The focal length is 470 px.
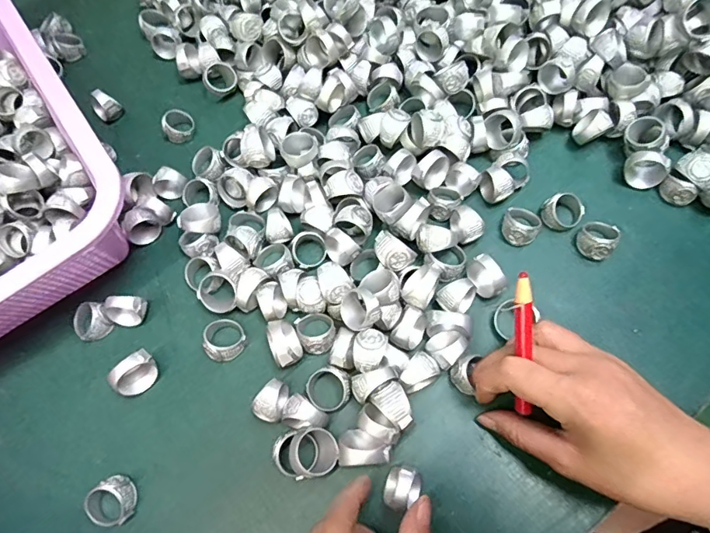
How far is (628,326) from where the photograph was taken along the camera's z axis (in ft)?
0.97

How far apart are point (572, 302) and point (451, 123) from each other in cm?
14.7

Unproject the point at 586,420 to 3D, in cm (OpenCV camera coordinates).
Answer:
(10.6, 7.1, 21.6)

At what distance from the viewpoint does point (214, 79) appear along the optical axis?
397mm

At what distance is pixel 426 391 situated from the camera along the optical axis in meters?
0.29

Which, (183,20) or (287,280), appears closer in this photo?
(287,280)

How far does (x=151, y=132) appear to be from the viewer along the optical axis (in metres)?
0.38

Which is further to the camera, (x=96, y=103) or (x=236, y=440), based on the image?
(x=96, y=103)

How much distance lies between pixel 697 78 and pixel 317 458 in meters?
0.37

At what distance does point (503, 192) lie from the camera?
1.054ft

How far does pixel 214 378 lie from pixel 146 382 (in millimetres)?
41

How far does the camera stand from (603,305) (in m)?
0.30

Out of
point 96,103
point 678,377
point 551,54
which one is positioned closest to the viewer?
point 678,377

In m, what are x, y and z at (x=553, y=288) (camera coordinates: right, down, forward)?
(0.131, 0.015, 0.312)

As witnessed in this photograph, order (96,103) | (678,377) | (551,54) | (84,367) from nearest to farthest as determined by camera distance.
(678,377), (84,367), (551,54), (96,103)

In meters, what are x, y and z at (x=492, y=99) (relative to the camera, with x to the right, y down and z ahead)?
(0.100, -0.120, 0.342)

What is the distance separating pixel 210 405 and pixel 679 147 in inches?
14.52

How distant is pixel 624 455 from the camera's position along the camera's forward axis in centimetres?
21.2

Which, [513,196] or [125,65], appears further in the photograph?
[125,65]

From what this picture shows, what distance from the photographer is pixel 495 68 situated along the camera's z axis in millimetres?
337

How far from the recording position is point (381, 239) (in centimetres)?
30.7

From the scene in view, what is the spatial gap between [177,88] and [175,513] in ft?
1.05

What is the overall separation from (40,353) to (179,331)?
9.4 centimetres
